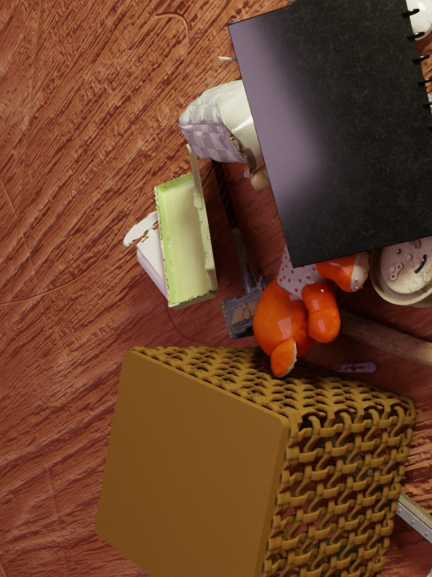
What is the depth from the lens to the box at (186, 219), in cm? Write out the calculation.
Edge pixels: (190, 148), (208, 298)
Physical span across the view ≈ 19.8 cm
Apparent span = √((208 - 190)² + (298 - 148)²) = 151 px
Focal length ≈ 730 px
Depth = focal length · physical span / apparent span = 730 · 19.8 / 151 = 95.7 cm
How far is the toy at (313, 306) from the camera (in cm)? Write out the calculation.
Edge pixels: (338, 258), (277, 377)
Physical span across the view ≈ 14.5 cm
Apparent span = √((338 - 277)² + (377 - 258)²) = 134 px
Depth = focal length · physical span / apparent span = 730 · 14.5 / 134 = 79.0 cm
